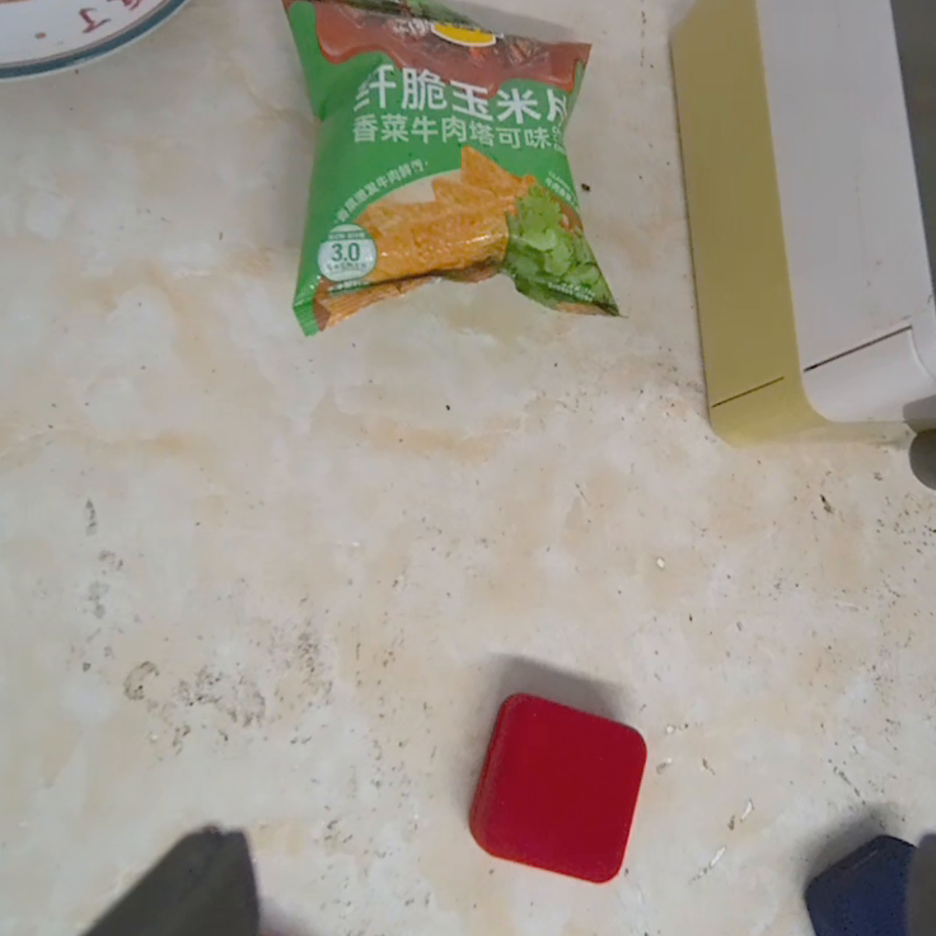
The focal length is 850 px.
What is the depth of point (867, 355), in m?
0.28
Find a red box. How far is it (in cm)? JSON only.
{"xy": [566, 759], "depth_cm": 31.8}
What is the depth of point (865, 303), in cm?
28.2
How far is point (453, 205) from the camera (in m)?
0.31
